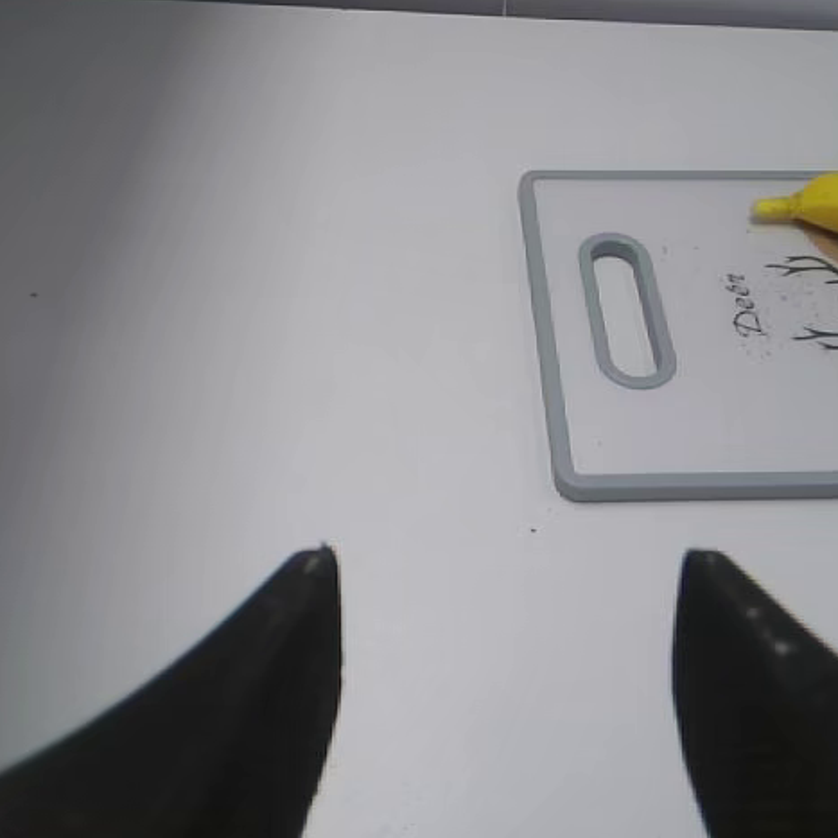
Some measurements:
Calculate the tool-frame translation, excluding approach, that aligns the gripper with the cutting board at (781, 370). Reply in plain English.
Move 0.141 m to the right and 0.077 m down.

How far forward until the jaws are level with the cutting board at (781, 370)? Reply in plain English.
0.316 m in the pointing direction.

